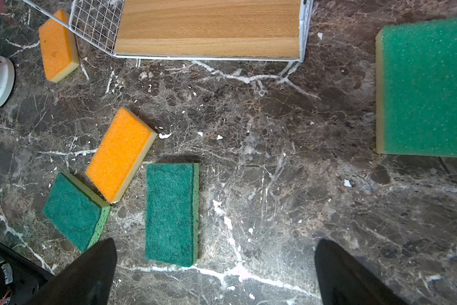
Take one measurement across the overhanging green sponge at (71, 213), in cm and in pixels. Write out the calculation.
Actual span ≈ 7.9 cm
Edges: (59, 230), (91, 190)
Span in pixels = √((91 - 59)² + (230 - 190)²) = 51 px
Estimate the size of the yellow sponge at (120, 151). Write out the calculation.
Actual span ≈ 12.0 cm
Edges: (99, 190), (139, 119)
Span in pixels = √((139 - 99)² + (190 - 119)²) = 81 px
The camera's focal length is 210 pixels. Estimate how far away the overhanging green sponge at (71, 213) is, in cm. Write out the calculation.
Depth = focal length · actual span / span in pixels = 210 · 7.9 / 51 = 32.5 cm
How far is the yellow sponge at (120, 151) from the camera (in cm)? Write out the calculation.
Depth = focal length · actual span / span in pixels = 210 · 12.0 / 81 = 31.1 cm
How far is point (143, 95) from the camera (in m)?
0.33
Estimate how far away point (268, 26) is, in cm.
25.7
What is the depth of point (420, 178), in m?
0.20
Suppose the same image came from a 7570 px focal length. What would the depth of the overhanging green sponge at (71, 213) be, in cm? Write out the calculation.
Depth = focal length · actual span / span in pixels = 7570 · 7.9 / 51 = 1172.6 cm
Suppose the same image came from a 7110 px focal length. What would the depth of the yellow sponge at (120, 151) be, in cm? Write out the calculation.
Depth = focal length · actual span / span in pixels = 7110 · 12.0 / 81 = 1053.3 cm
